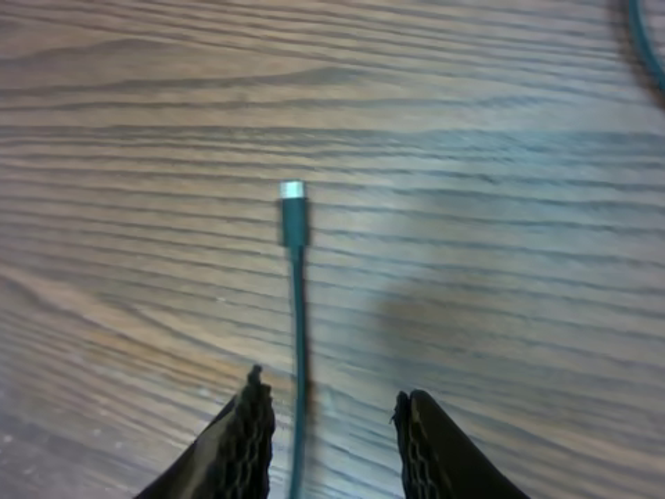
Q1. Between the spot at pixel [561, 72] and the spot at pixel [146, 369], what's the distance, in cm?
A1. Best guess: 21.4cm.

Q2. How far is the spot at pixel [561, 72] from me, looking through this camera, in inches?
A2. Looks like 6.4in.

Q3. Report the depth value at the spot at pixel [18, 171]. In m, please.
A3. Its depth is about 0.224m.

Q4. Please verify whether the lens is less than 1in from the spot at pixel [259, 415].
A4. No

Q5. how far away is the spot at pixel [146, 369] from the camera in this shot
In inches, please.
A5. Roughly 8.2in from the viewpoint.

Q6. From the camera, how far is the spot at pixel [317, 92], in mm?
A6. Roughly 186mm from the viewpoint.

